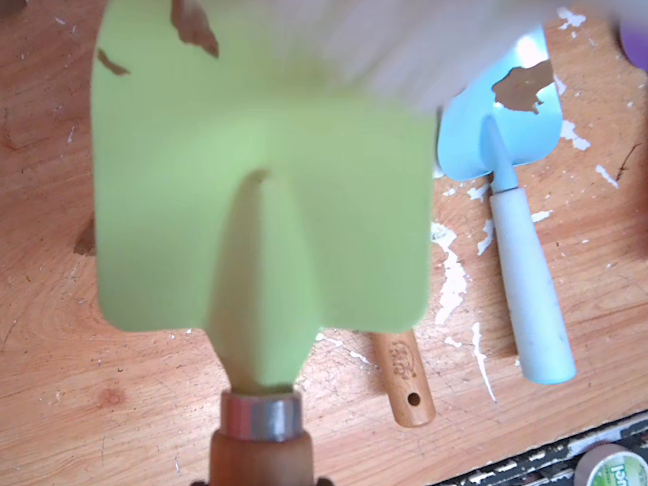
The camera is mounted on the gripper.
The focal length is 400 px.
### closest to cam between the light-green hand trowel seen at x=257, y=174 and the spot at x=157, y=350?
The light-green hand trowel seen at x=257, y=174

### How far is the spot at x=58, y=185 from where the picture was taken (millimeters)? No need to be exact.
199mm

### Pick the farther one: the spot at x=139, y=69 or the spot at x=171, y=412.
The spot at x=171, y=412

